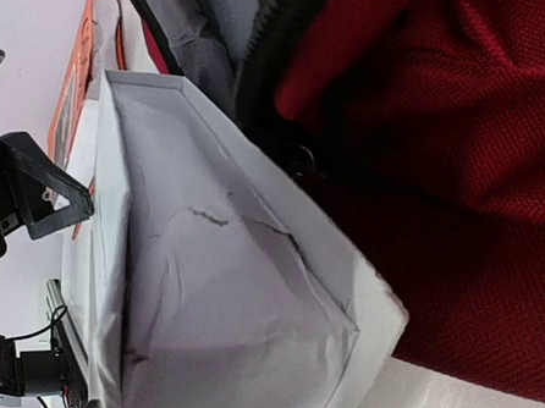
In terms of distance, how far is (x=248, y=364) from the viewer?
0.207ft

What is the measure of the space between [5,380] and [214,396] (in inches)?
18.92

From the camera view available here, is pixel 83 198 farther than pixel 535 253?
Yes

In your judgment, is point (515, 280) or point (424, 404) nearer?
point (515, 280)

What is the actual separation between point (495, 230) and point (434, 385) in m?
0.054

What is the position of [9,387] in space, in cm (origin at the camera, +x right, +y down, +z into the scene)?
(-30.6, 22.2, 39.7)

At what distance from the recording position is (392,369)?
119 mm

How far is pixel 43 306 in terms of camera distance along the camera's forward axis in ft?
2.060

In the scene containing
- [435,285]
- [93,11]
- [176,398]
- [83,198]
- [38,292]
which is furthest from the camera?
[38,292]

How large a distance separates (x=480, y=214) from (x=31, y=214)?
0.230m

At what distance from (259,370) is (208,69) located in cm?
14.9

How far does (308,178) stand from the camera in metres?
0.126

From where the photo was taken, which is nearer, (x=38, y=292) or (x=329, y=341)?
(x=329, y=341)

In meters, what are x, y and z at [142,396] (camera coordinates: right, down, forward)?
(-0.019, 0.030, 0.058)

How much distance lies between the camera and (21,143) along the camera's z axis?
0.205 m

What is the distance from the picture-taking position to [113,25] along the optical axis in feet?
1.231

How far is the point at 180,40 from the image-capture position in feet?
0.618

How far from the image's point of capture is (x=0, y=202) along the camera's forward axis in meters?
0.216

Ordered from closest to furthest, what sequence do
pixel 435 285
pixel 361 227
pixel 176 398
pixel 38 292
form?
pixel 176 398
pixel 435 285
pixel 361 227
pixel 38 292

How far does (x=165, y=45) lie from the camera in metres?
0.192

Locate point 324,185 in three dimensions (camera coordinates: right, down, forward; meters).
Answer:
(0.015, -0.005, 0.123)

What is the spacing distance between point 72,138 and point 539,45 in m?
0.382
